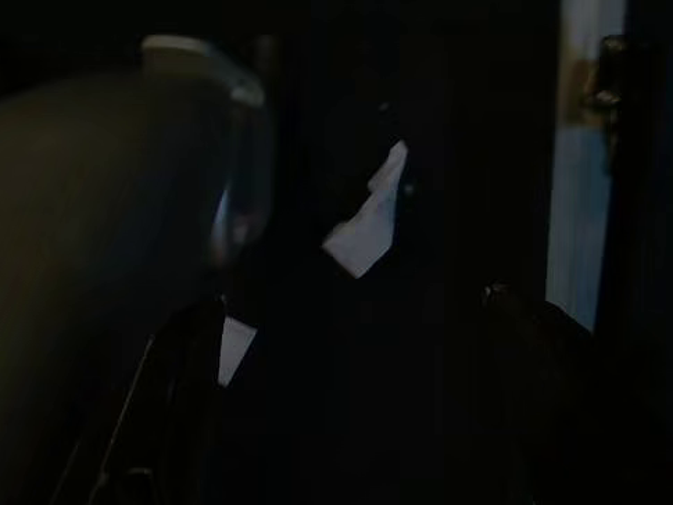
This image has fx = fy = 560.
The estimated depth of the surface at <548, 287> from the camera is 0.575 metres.
The direct distance between the surface at <564, 285> and the surface at <358, 53> works out to 0.307 metres.
The range from the camera to the surface at <344, 272> is 0.593 metres.
The surface at <564, 285> sits 0.573 metres from the camera.
In the real scene, the surface at <564, 161> and the surface at <344, 272> are separated by 0.241 metres, point to point.
The surface at <548, 287> lies at a distance from the surface at <565, 174> of about 0.115 metres.
